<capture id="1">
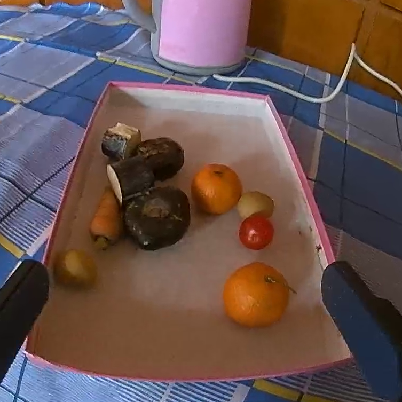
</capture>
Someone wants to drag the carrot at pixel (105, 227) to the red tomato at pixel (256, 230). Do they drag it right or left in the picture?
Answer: right
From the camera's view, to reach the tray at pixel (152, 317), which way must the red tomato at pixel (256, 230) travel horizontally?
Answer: left
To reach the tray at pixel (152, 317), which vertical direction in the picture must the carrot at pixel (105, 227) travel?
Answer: down
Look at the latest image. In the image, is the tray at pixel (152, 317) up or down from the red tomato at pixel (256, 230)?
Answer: down
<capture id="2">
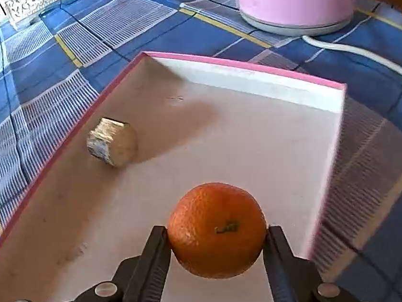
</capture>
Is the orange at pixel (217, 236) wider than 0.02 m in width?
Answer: yep
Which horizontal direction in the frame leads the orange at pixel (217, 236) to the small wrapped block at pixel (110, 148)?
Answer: left
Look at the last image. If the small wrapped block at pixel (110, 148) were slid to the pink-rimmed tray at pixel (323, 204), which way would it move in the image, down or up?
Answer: down
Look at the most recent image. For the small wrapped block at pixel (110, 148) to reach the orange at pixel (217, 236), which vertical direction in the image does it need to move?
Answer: down
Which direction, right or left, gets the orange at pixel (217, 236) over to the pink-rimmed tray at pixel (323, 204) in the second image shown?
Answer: right
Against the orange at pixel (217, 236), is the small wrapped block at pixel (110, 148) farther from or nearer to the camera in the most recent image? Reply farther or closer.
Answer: farther
